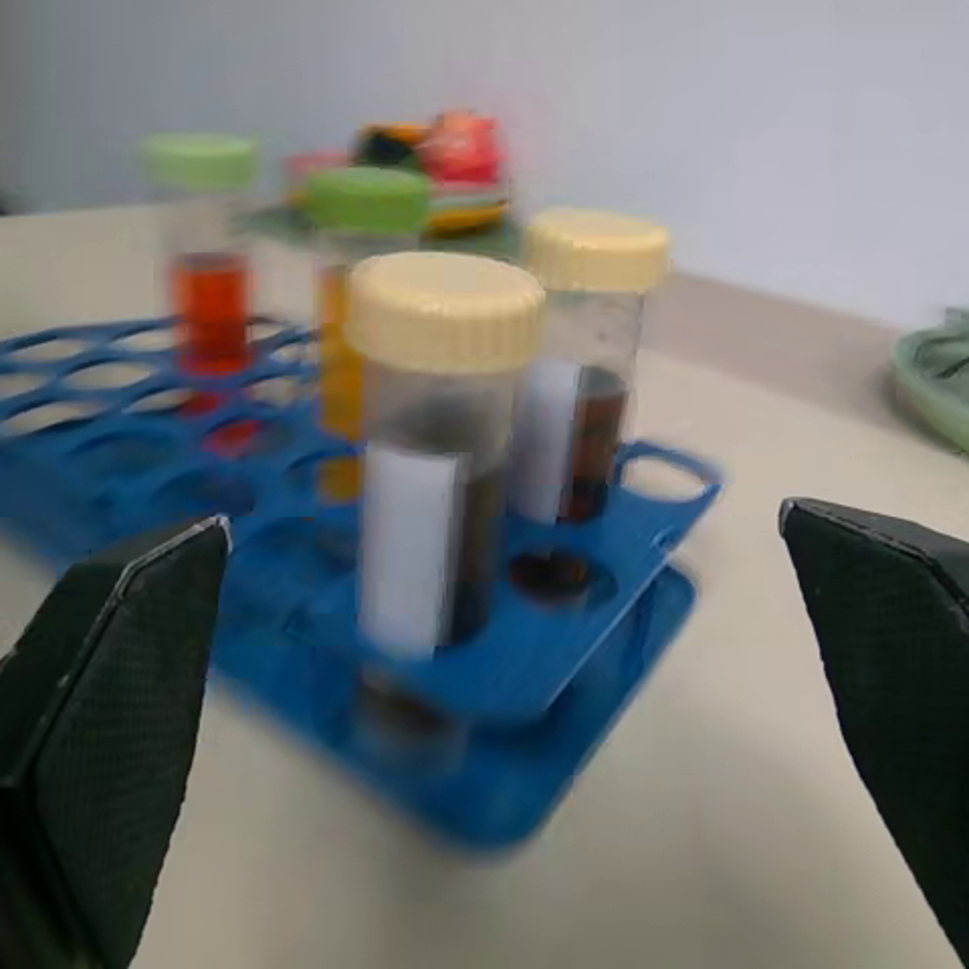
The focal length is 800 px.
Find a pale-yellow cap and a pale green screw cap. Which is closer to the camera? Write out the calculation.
Pale-yellow cap: pixel (428, 311), depth ≈ 12.6 cm
Pale green screw cap: pixel (198, 162), depth ≈ 24.2 cm
Depths: 12.6 < 24.2
Answer: pale-yellow cap
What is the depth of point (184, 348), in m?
0.278
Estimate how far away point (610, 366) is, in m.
0.193
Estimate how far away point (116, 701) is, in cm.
6.8
